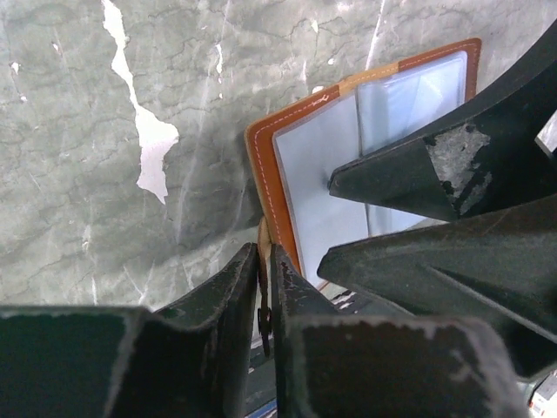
Measured from the camera, point x=413, y=184 is 0.164 metres away.
Relative to the camera, point x=460, y=138 is deeper than point x=442, y=266 by 0.037 metres.
The z-distance from the camera to point x=459, y=290 is 0.112 metres.
The camera is separated from point x=216, y=208 by 0.160 metres.
